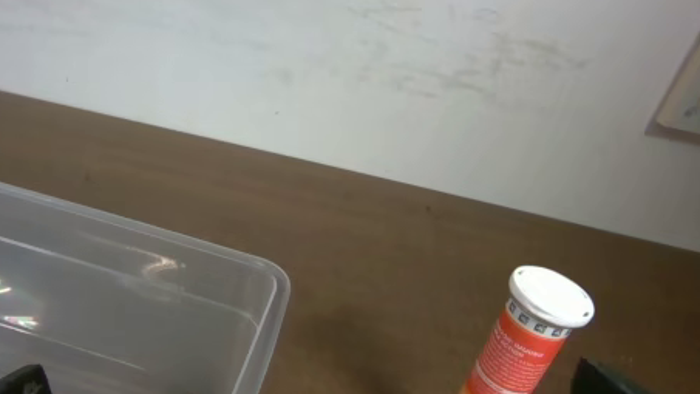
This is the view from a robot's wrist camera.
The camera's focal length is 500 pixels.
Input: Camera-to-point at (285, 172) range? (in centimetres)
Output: Its depth is about 58.4 cm.
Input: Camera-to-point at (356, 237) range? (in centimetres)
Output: 49.4 cm, roughly.
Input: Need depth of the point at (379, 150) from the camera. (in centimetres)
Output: The camera is 62.0 cm from the point at (379, 150).
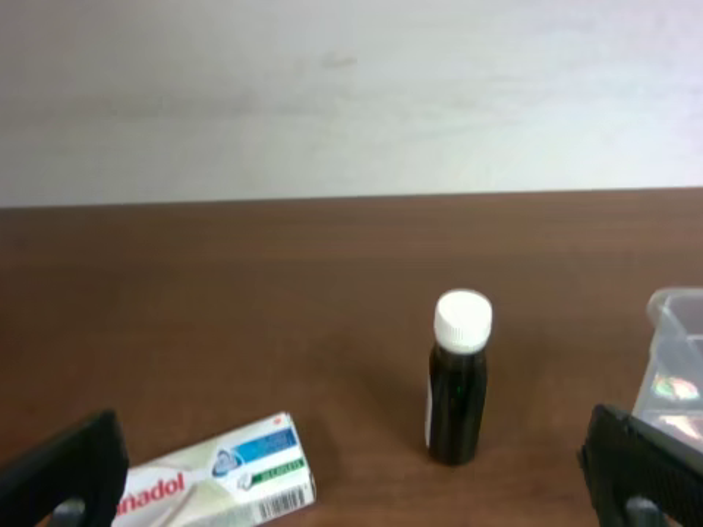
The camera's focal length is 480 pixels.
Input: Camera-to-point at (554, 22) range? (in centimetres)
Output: Its depth is about 51.8 cm.
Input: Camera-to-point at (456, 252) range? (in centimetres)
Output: 51.0 cm, roughly.
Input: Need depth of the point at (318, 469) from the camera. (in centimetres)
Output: The camera is 30.3 cm from the point at (318, 469).
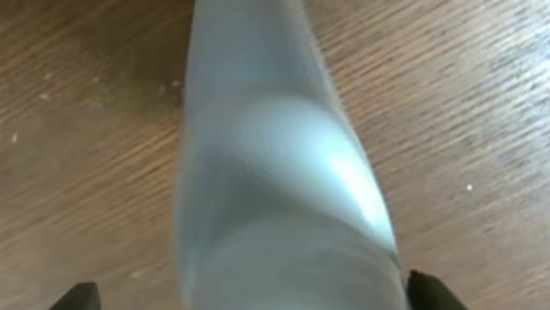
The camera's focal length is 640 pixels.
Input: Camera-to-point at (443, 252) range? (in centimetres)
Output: Its depth is about 21.9 cm.
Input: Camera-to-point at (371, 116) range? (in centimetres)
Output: 19.0 cm, roughly.
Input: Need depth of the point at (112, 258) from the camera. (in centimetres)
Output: The camera is 20.7 cm from the point at (112, 258).
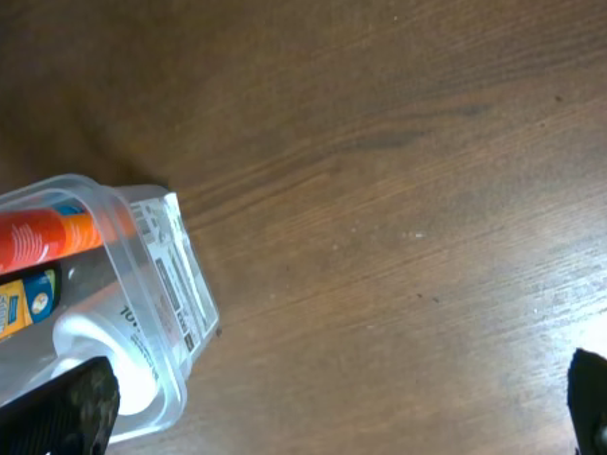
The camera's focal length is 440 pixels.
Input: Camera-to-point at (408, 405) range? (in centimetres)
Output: Its depth is about 30.6 cm.
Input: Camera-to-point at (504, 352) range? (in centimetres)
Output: 29.0 cm, roughly.
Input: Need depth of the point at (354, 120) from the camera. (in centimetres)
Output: The camera is 27.7 cm from the point at (354, 120).
